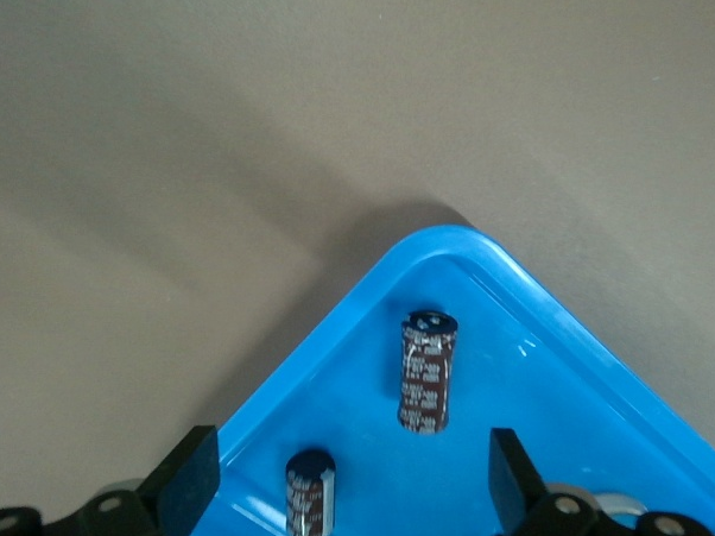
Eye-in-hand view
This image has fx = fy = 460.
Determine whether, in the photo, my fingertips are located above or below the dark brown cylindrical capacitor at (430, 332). below
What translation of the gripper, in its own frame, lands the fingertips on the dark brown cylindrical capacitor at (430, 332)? 3.4 centimeters to the right / 3.0 centimeters up / 6.9 centimeters forward
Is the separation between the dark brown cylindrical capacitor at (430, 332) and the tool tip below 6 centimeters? no
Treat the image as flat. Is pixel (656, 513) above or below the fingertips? below
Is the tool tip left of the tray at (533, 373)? yes
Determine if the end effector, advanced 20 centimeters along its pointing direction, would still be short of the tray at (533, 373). no
